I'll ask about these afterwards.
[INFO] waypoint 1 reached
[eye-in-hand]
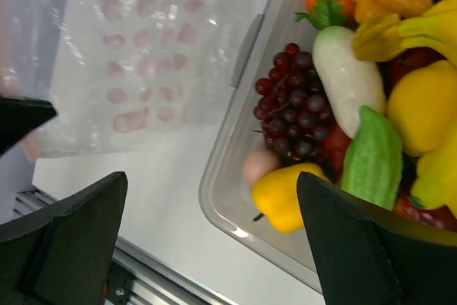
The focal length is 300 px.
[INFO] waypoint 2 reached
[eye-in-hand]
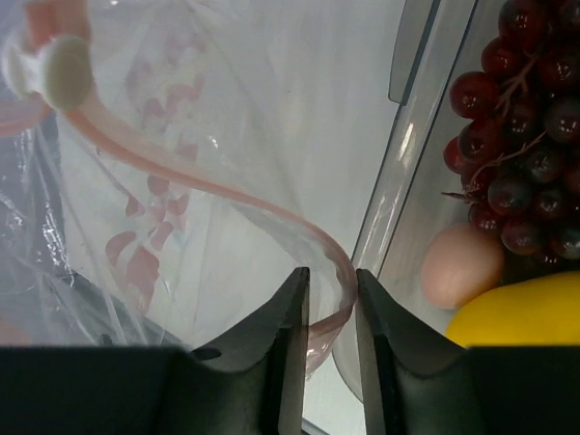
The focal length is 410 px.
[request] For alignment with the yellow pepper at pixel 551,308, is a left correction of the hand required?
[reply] No
